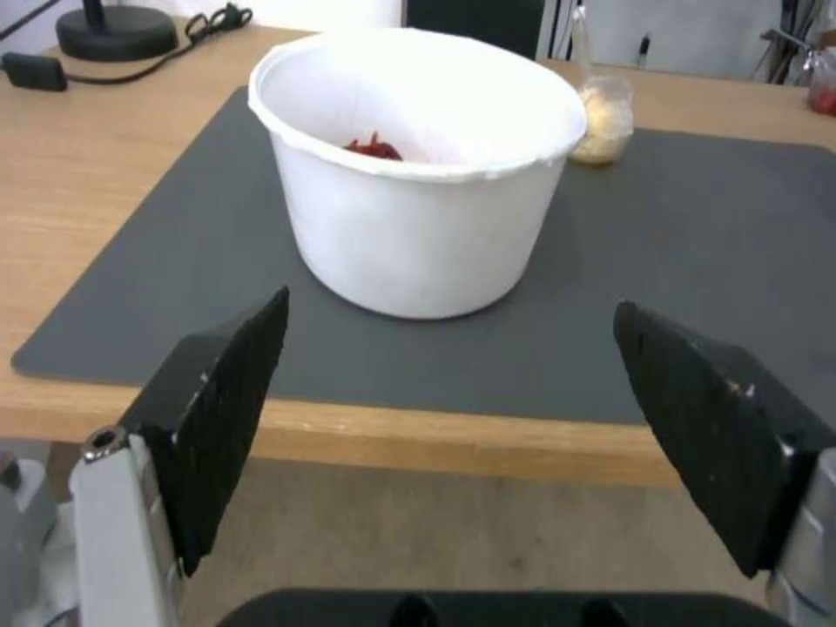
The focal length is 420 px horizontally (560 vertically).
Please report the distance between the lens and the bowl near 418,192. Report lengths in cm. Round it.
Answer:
22 centimeters
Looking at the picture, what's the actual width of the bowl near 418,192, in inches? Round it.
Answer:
8 inches
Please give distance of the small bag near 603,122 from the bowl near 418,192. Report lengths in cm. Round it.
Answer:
31 centimeters
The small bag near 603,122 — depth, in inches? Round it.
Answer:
17 inches
